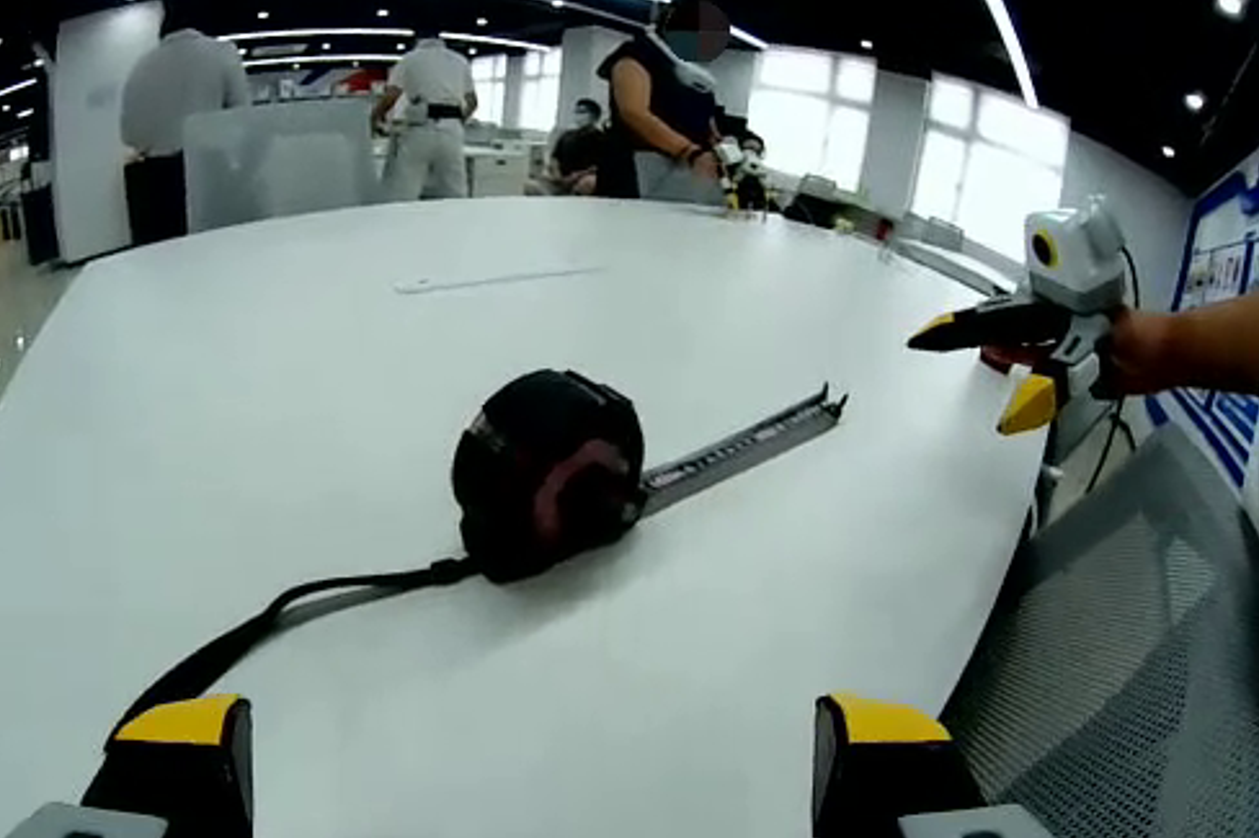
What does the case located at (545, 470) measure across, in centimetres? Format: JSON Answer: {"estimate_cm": 8.4}
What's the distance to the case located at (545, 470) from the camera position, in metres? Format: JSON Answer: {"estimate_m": 0.207}
